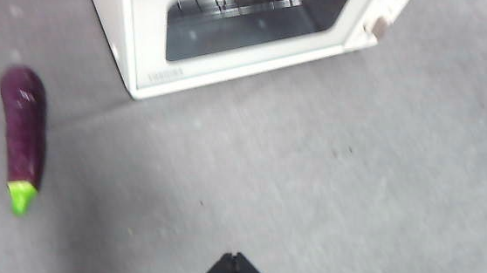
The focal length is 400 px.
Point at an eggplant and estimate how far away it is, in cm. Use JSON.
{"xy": [24, 133], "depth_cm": 42.6}
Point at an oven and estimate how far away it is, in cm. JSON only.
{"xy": [244, 29], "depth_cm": 47.4}
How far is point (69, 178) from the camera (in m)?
0.448
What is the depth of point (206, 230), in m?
0.450
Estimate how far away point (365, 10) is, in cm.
48.8
